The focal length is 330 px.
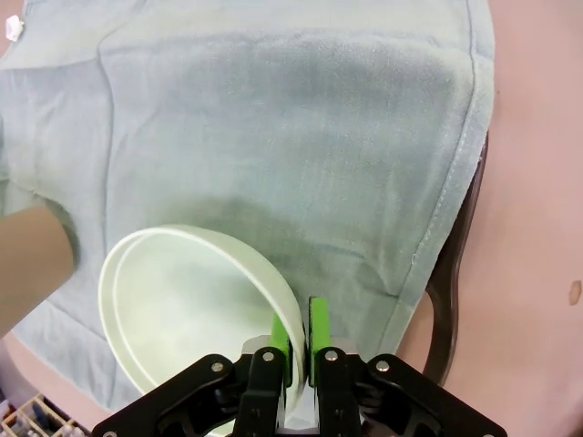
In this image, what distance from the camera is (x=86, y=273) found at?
223 millimetres

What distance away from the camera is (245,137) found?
0.159 metres

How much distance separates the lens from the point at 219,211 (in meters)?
0.174

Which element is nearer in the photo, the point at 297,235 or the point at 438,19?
the point at 438,19

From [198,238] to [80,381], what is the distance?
0.252 metres

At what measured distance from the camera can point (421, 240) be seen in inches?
5.47

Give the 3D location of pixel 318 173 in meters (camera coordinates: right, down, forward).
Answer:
(0.011, -0.025, 0.153)

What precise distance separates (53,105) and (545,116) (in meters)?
0.317

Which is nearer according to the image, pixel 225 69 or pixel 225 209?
pixel 225 69

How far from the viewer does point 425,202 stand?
134mm

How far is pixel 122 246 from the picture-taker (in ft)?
0.454

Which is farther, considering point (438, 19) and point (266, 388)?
point (438, 19)

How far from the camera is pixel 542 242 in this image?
141 mm

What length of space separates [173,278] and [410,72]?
147mm

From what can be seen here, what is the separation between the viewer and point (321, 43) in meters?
0.129

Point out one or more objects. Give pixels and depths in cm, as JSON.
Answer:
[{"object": "dark tray", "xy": [453, 301], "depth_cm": 13.3}]

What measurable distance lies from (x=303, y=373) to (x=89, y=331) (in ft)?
0.712

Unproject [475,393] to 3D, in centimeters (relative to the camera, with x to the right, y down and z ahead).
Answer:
(11.6, 10.7, 17.1)
